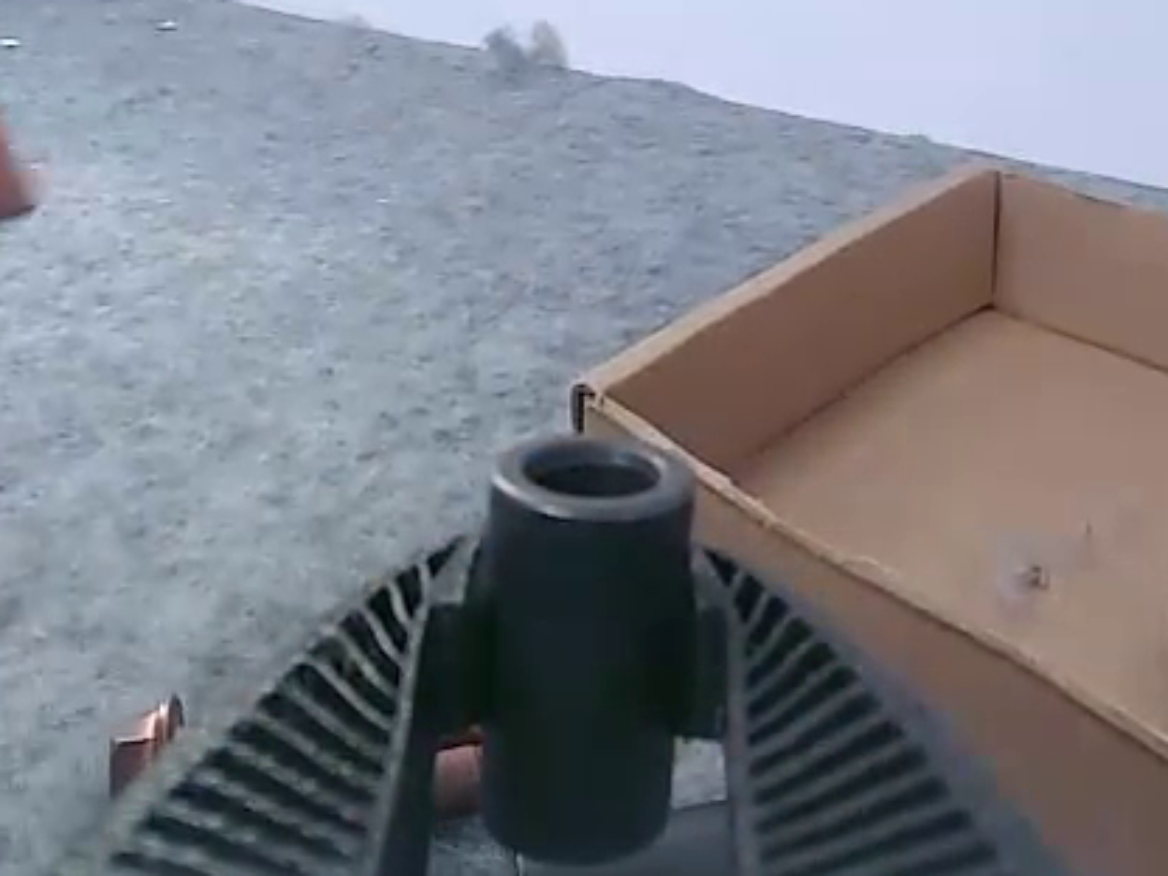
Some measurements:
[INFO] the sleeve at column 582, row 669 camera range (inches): 4
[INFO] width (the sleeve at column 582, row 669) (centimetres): 2
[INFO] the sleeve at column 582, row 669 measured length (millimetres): 38
